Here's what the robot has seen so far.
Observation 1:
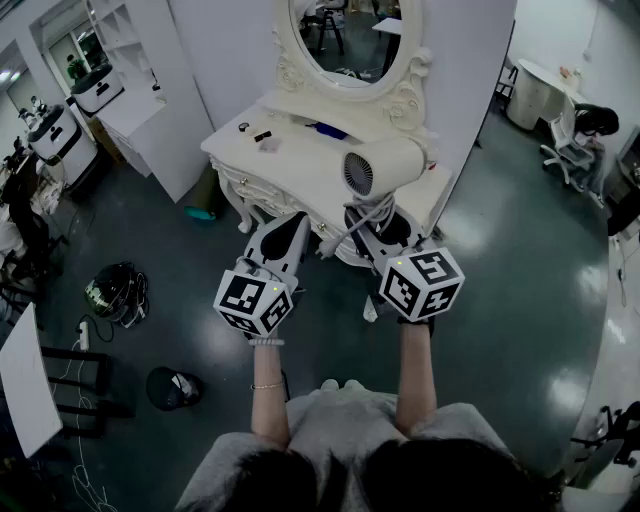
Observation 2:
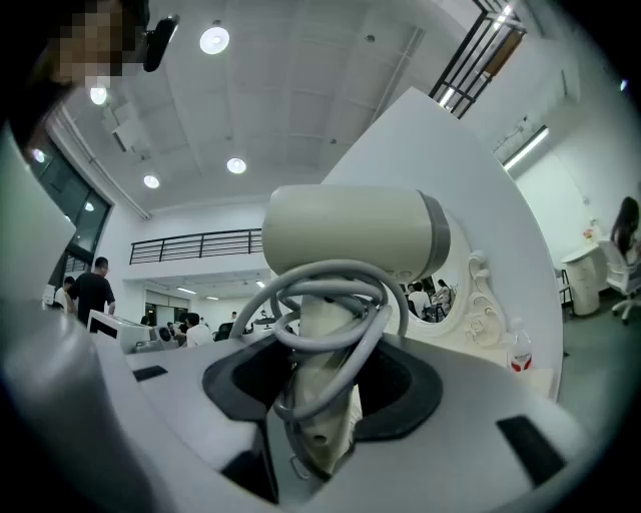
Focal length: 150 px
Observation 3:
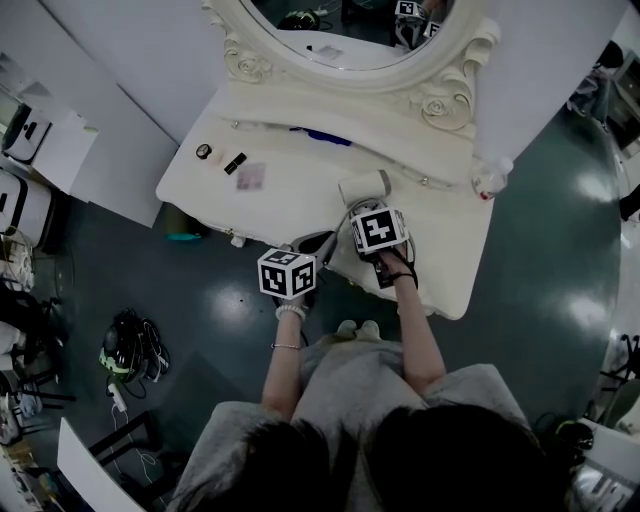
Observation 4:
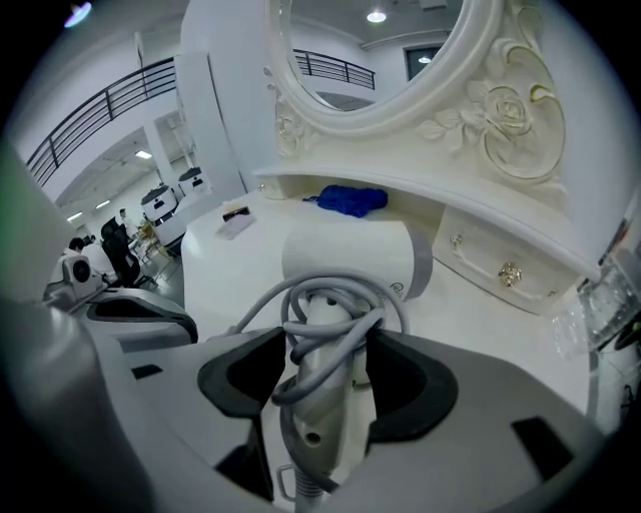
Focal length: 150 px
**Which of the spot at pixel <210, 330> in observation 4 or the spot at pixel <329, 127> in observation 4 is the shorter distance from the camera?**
spot at pixel <210, 330> in observation 4

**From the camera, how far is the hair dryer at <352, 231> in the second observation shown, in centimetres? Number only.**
9.1

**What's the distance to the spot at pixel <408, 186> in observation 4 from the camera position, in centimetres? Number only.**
13.6

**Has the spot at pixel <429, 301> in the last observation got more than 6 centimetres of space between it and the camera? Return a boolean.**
true

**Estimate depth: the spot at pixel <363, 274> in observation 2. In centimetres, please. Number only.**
9.4

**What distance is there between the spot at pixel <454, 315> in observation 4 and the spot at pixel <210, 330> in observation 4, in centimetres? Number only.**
26.8

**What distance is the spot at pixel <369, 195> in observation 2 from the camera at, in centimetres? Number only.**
9.7

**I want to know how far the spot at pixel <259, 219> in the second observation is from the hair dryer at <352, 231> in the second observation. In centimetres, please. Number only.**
459.3

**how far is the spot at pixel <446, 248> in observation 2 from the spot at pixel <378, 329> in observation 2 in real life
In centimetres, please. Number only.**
7.6

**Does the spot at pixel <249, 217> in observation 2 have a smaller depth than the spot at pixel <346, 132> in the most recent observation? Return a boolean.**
false

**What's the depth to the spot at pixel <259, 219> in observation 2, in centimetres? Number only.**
416.9

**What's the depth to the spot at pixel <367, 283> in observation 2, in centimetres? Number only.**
9.7

